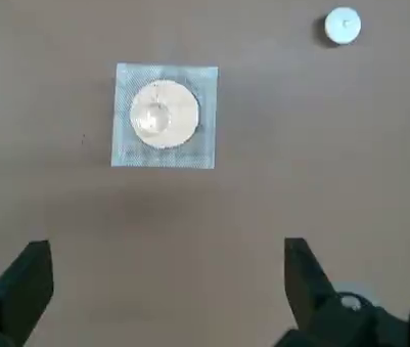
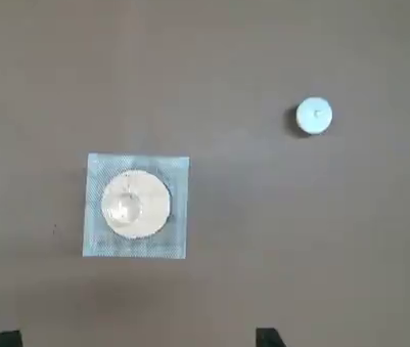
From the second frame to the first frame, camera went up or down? down
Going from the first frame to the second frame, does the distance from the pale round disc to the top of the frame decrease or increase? increase
